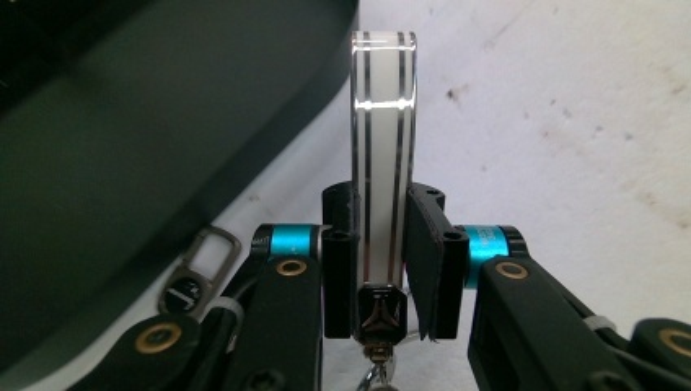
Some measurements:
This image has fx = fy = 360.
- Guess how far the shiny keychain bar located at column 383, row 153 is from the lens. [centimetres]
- Somewhere near 9.4 centimetres.
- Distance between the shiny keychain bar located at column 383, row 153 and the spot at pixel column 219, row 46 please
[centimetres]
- 15.3 centimetres or so.
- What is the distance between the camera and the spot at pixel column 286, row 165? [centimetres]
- Roughly 17.6 centimetres.
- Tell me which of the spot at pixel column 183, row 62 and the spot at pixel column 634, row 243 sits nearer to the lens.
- The spot at pixel column 634, row 243 is the nearer one.
